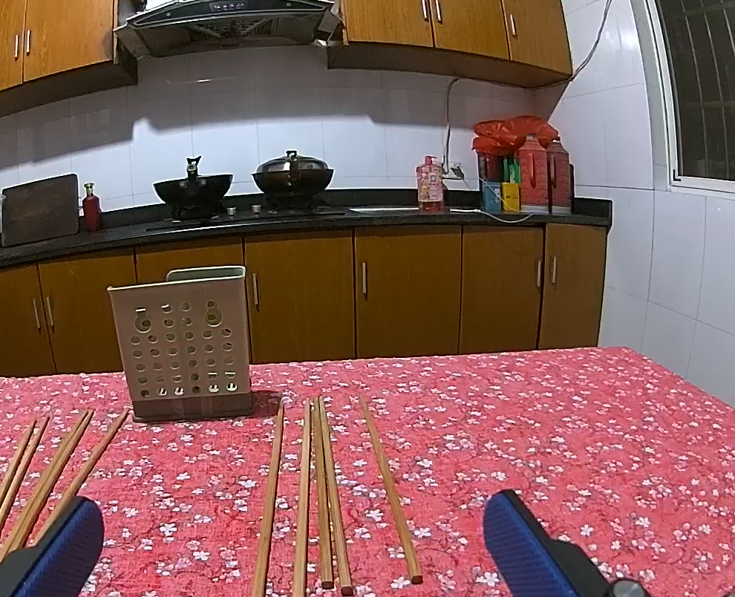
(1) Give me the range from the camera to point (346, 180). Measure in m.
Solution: Around 2.14 m.
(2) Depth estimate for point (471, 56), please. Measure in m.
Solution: Around 1.83 m.
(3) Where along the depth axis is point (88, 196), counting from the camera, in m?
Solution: Around 1.79 m.
